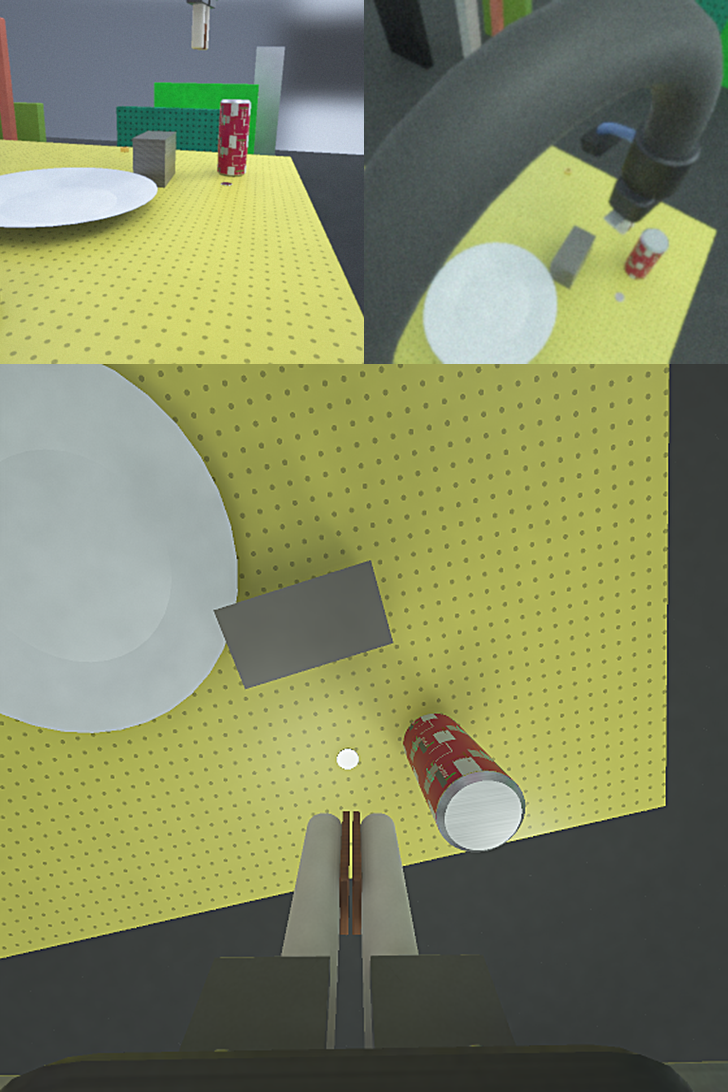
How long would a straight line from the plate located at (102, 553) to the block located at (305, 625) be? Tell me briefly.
Around 175 mm, point to point.
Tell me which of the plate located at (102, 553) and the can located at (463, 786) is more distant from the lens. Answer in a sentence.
I'd go with the plate.
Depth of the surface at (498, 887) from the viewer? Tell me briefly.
Depth: 1223 mm.
